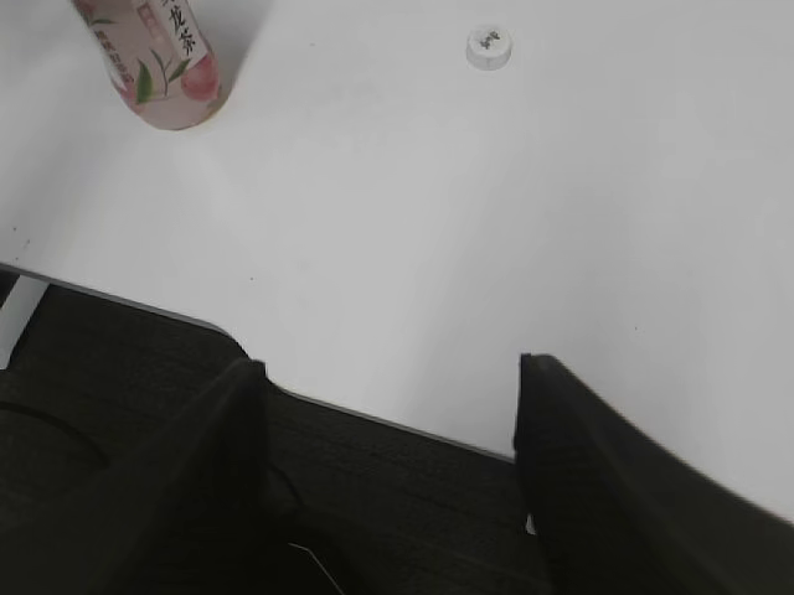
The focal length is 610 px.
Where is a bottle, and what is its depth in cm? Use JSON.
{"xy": [161, 62], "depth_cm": 34.1}
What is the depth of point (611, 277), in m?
0.347
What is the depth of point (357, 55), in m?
0.416
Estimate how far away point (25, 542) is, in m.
0.064
